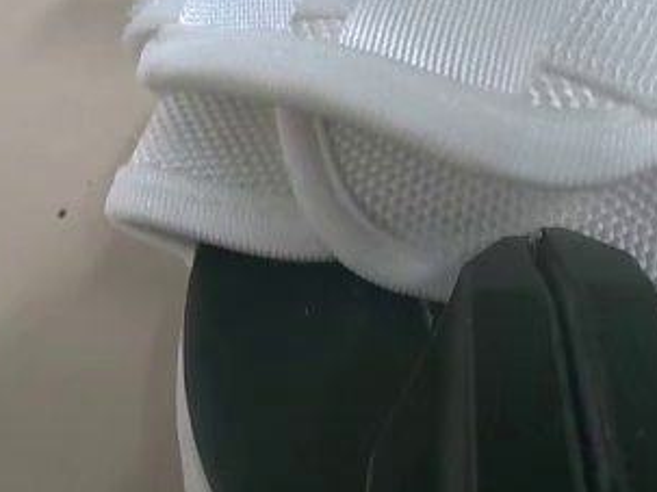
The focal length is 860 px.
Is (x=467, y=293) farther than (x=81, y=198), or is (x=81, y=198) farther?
(x=81, y=198)

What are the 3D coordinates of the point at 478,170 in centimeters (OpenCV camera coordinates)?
(1.6, -0.8, 9.1)

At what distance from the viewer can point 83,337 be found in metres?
0.137

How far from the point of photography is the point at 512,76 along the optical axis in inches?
3.53

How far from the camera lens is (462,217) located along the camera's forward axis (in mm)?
97

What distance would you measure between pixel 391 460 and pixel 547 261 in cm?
2.5

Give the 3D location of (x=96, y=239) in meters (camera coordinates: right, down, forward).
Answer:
(-0.038, -0.001, 0.149)

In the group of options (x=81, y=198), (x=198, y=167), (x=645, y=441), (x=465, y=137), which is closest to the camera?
(x=645, y=441)

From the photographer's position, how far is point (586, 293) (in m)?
0.070

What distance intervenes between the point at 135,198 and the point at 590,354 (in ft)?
0.233

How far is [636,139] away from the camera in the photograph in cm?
8.8

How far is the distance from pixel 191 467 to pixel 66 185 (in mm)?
75

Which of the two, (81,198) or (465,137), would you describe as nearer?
(465,137)

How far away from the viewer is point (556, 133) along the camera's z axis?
0.089m

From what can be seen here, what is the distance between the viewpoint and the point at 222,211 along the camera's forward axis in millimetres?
111

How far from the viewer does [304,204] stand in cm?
10.3

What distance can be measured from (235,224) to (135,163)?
18mm

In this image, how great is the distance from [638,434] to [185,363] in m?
0.065

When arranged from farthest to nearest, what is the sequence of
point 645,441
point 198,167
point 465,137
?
point 198,167 → point 465,137 → point 645,441

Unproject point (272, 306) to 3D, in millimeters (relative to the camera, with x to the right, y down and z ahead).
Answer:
(-7, 7, 106)

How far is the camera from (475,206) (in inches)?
3.78

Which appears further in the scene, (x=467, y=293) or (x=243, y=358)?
(x=243, y=358)

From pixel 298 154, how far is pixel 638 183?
40 millimetres
